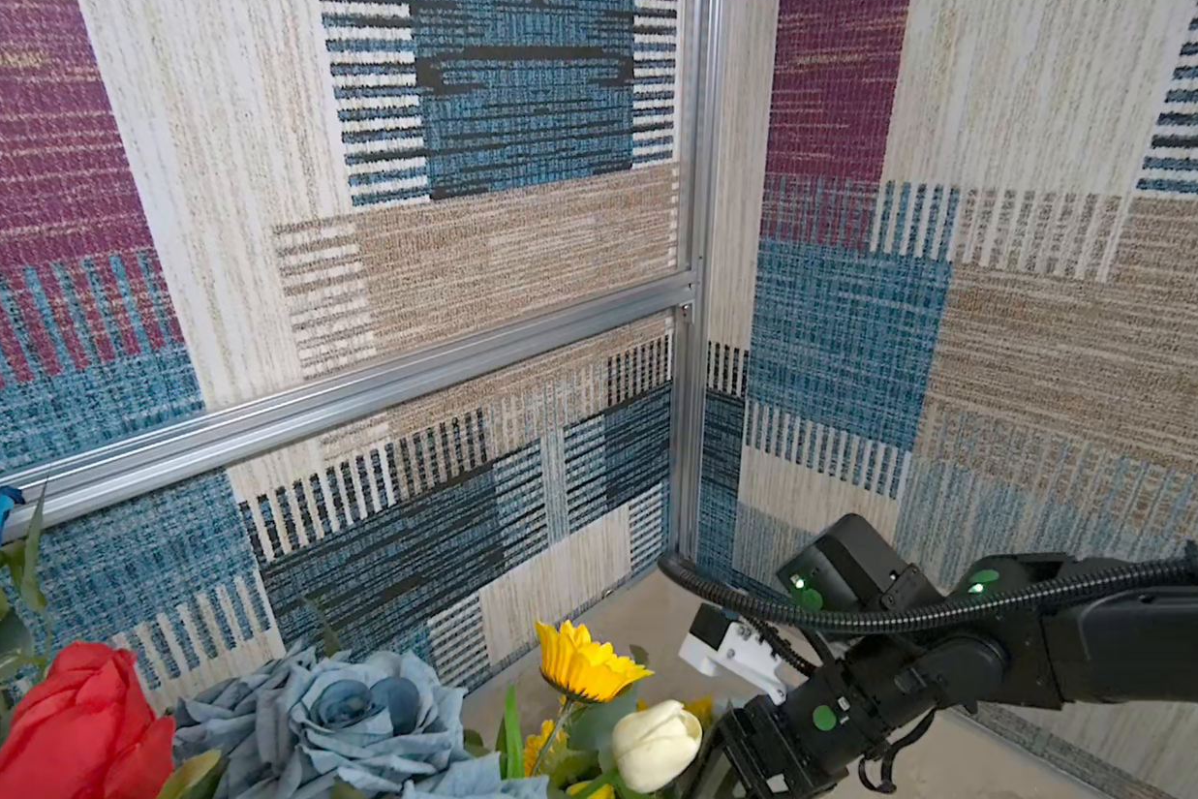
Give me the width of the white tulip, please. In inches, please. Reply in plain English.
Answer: Width-wise, the white tulip comes in at 1.7 inches.
